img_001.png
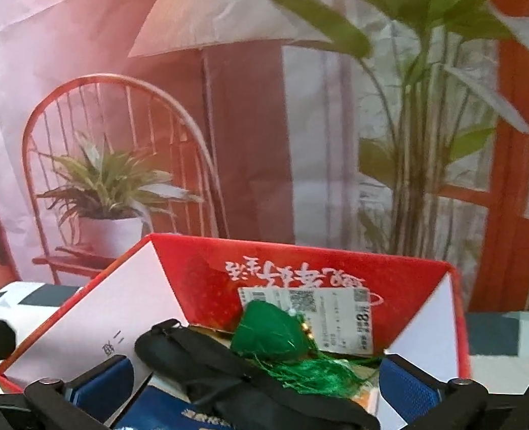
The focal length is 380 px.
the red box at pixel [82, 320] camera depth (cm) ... 29.0
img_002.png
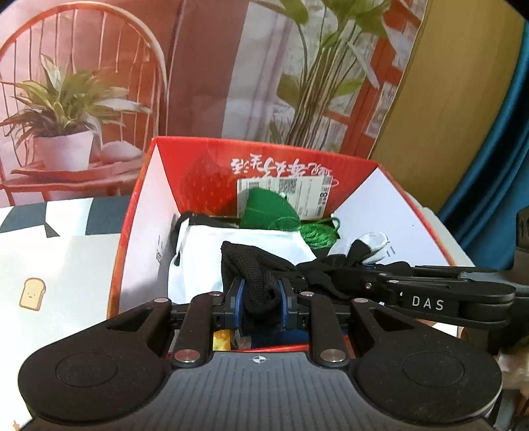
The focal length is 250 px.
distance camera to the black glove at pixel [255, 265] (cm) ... 15.8
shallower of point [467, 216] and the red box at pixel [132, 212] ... red box at pixel [132, 212]
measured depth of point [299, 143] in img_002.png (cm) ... 52.6
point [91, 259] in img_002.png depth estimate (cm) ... 25.8
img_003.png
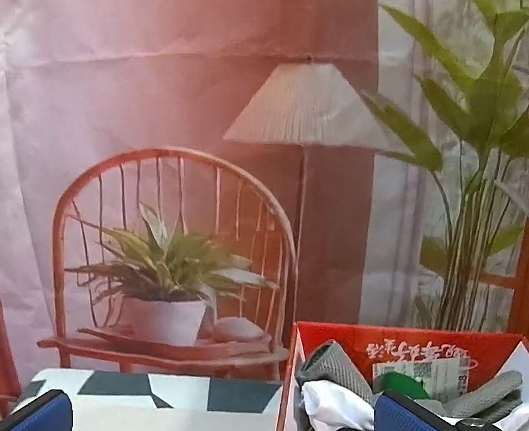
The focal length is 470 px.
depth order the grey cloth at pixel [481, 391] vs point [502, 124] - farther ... point [502, 124]
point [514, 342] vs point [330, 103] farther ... point [330, 103]
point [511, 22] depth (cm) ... 62.5
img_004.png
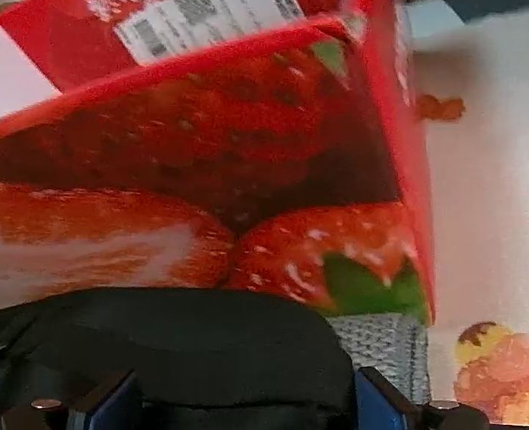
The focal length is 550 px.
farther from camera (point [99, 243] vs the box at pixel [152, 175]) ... point [99, 243]
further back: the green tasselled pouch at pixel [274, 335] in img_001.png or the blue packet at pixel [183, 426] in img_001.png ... green tasselled pouch
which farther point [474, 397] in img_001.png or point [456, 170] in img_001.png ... point [456, 170] in img_001.png
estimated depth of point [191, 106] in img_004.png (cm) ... 14.7
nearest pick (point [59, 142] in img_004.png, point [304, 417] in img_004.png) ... point [304, 417] in img_004.png
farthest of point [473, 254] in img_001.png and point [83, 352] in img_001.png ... point [473, 254] in img_001.png
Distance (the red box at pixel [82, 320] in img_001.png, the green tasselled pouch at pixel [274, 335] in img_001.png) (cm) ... 17.1
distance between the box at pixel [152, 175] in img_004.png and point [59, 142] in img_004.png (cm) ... 3.2
